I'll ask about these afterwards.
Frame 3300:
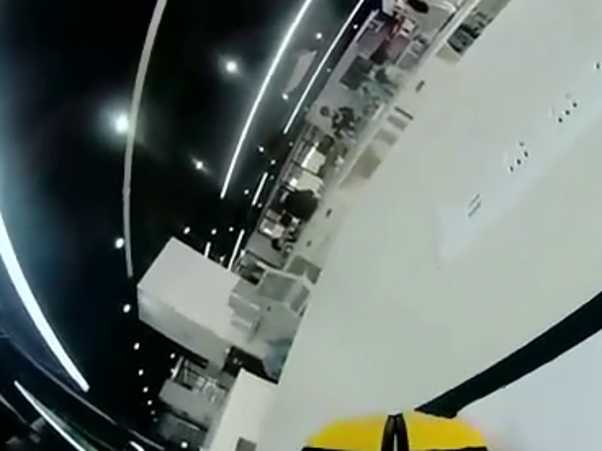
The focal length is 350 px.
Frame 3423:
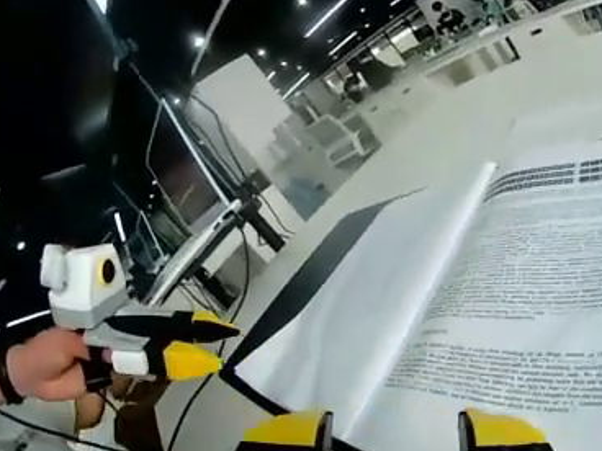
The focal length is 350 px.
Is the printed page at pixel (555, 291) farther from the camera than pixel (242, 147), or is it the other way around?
pixel (242, 147)
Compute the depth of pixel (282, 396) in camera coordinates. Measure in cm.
26.4
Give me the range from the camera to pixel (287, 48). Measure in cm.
481.4
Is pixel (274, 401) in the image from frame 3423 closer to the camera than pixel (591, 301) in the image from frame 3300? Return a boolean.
false
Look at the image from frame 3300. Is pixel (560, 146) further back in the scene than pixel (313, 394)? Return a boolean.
false
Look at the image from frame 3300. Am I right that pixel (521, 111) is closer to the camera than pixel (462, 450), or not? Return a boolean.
false
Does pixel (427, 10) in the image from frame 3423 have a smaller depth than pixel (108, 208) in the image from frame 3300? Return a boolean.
false
